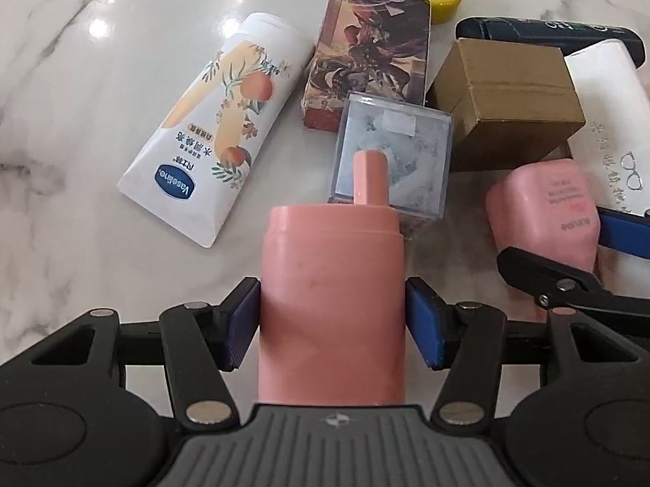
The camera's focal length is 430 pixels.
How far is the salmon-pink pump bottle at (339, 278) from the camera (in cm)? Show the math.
Actual span ≈ 4.4 cm
Edge pixels: (261, 278), (403, 278)
Apparent span = 403 - 261 = 142 px
Distance from the camera = focal length · actual span / apparent span = 430 · 4.4 / 142 = 13.3 cm
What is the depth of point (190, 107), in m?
0.189
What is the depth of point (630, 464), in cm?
3.8
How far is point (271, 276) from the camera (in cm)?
12.9
